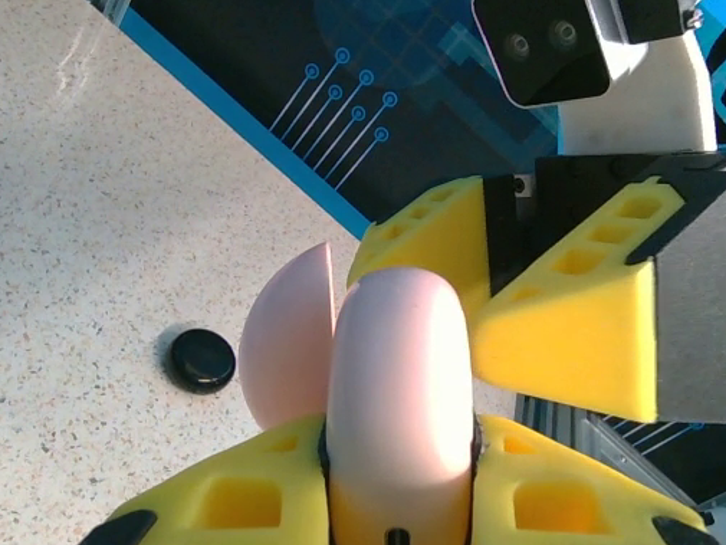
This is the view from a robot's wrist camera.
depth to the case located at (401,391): 0.071 metres.
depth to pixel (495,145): 0.621 metres.
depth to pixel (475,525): 0.062 metres.
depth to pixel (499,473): 0.072 metres.
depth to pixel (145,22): 0.695 metres.
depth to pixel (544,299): 0.111 metres.
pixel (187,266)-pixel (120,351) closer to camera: Pixel (120,351).
